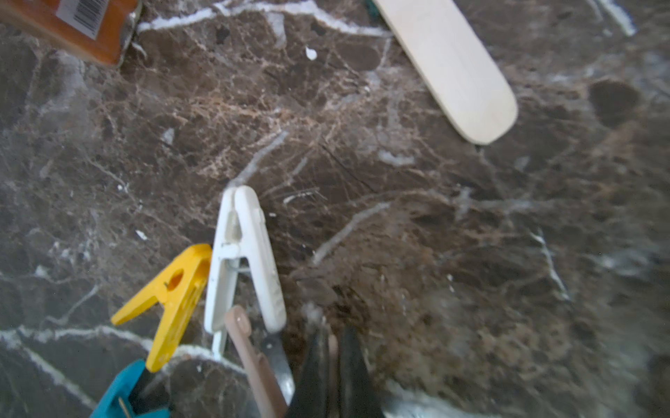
the spot at pixel (232, 379) depth from viewpoint = 10.9 cm
the yellow clothespin at (170, 300) depth from viewpoint = 10.4 cm
the pale wooden spatula at (454, 64) depth from viewpoint = 9.6 cm
the spot at pixel (312, 111) depth from viewpoint = 10.9 cm
the spot at pixel (608, 223) depth from viewpoint = 8.6 cm
the spot at pixel (608, 124) depth from viewpoint = 8.8 cm
